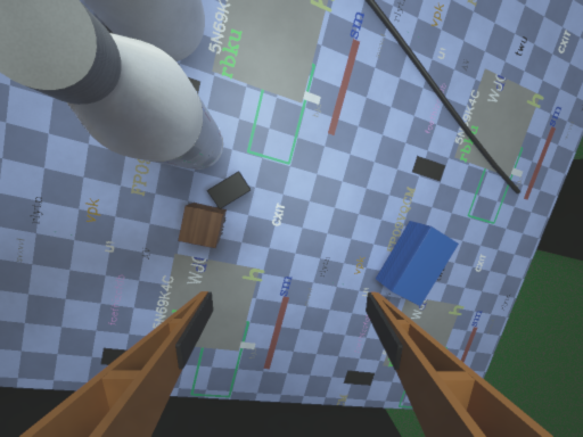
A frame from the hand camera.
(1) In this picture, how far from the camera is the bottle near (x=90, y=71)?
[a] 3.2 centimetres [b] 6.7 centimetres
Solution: b
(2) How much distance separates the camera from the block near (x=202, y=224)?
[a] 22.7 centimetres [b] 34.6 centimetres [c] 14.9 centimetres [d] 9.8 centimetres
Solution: a
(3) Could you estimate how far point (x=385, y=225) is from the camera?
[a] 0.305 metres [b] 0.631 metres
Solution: a
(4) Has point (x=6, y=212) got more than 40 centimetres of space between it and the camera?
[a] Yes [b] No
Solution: b
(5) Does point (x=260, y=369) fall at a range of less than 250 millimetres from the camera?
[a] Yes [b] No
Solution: b
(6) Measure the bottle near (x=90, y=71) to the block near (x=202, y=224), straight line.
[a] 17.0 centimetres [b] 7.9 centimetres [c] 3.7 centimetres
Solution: a
